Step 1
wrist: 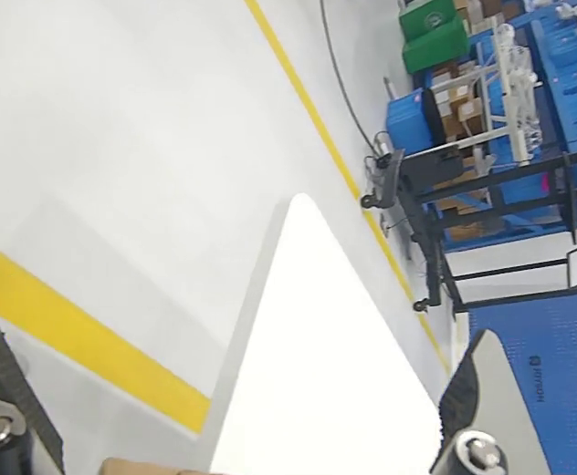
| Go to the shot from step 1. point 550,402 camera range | 11 feet. |
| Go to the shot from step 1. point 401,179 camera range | 9 feet. |
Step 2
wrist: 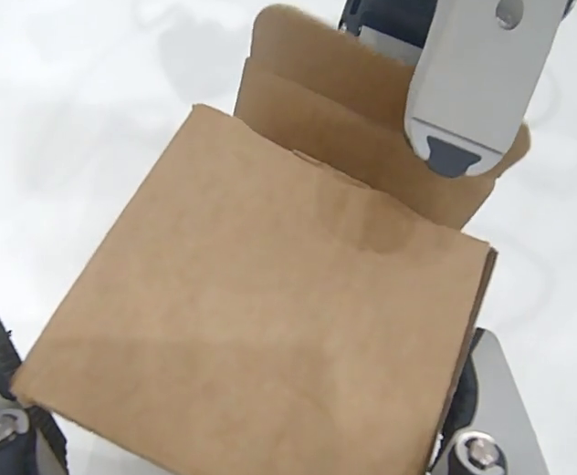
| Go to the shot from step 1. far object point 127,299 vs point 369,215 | Point 369,215. |
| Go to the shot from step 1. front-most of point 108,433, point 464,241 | Point 108,433. |
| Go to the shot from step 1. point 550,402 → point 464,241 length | 5 feet. |
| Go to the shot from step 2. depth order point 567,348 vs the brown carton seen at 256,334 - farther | Point 567,348. |
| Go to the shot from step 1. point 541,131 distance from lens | 9 feet. |
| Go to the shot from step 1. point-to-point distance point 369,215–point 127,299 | 6 feet. |
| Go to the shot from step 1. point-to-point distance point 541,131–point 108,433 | 10 feet. |
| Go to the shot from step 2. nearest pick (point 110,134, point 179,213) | Point 179,213. |
